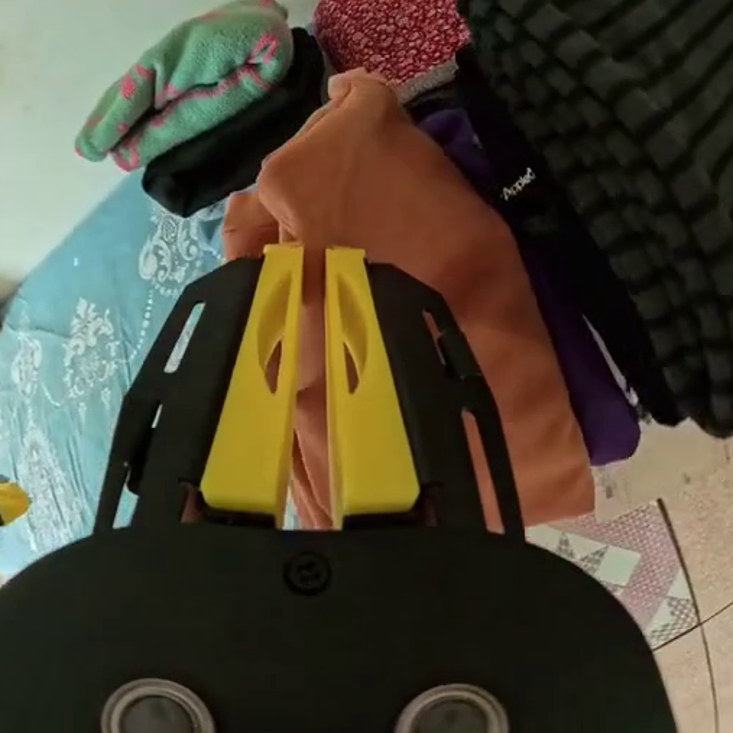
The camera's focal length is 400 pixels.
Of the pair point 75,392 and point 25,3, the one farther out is point 75,392.
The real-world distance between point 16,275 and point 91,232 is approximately 55 centimetres.
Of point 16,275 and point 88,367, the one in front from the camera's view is point 88,367.
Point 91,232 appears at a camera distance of 113 centimetres.
